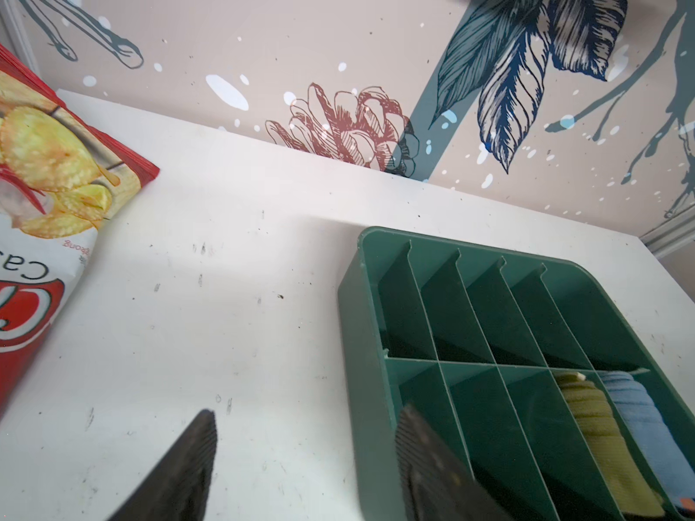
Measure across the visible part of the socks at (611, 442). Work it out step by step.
Real span ≈ 2.7 cm
Endpoints: (591, 453), (623, 436)
Span in pixels = sqrt((623 - 591)^2 + (453 - 436)^2) = 36 px
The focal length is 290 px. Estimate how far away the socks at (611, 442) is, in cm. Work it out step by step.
Depth = focal length * real span / span in pixels = 290 * 2.7 / 36 = 21.8 cm
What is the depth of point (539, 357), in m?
0.275
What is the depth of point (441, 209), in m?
0.490
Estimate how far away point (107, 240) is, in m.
0.295
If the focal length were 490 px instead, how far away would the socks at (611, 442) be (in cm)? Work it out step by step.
Depth = focal length * real span / span in pixels = 490 * 2.7 / 36 = 36.8 cm
